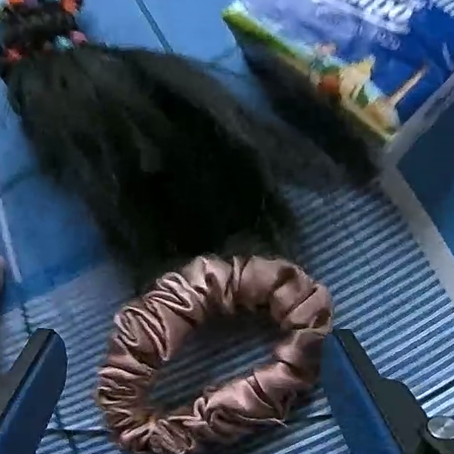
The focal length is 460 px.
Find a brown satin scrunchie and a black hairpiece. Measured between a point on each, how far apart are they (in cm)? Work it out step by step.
Brown satin scrunchie: at (158, 321), depth ≈ 12.4 cm
Black hairpiece: at (179, 174), depth ≈ 13.2 cm
Offset in the image plane ≈ 4.2 cm
Depth offset = 13.2 − 12.4 = 0.8 cm
Total distance = √(offset in the image plane² + depth offset²) = √(4.2² + 0.8²) = 4.3 cm
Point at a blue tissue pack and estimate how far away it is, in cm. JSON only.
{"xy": [377, 50], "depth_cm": 11.9}
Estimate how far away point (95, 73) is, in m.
0.14
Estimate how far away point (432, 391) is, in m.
0.11
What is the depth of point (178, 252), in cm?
13.9
